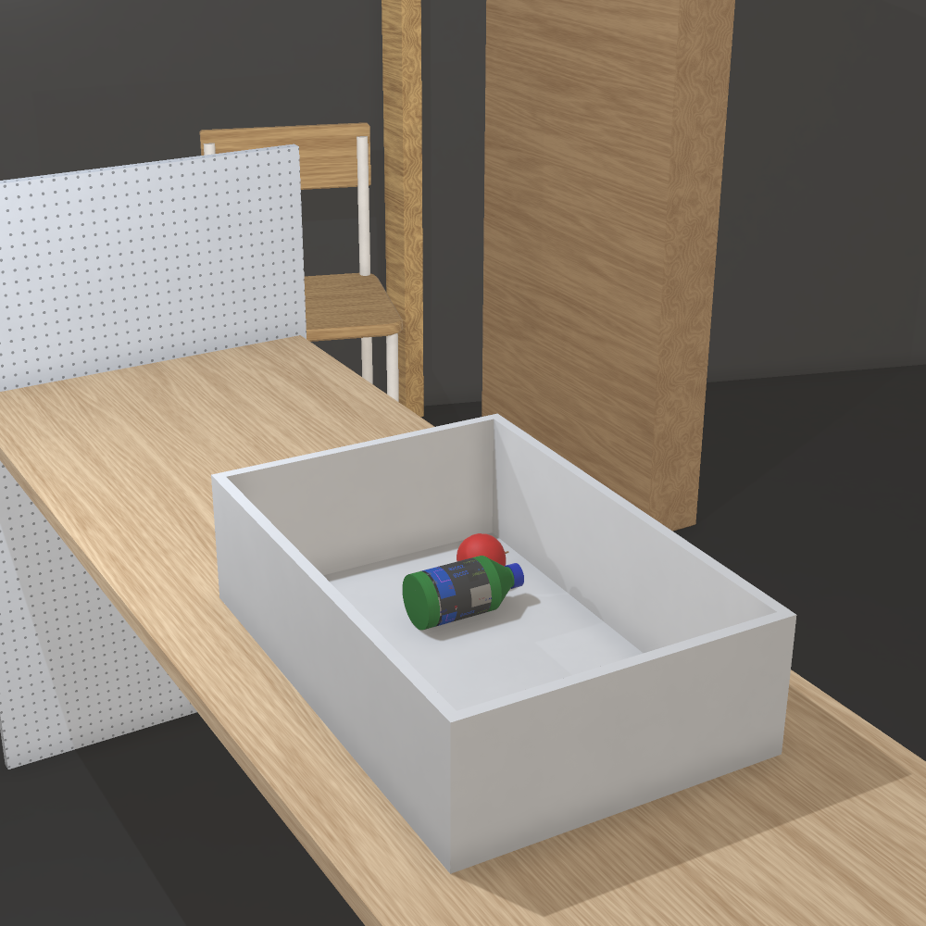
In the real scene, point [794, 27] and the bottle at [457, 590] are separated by 2.86 meters, point to point.
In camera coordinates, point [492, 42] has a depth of 3.79 meters.
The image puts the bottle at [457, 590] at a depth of 1.84 meters.
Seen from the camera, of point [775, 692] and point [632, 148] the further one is point [632, 148].
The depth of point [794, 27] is 4.20 meters.
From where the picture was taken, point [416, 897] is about 1.43 meters away.
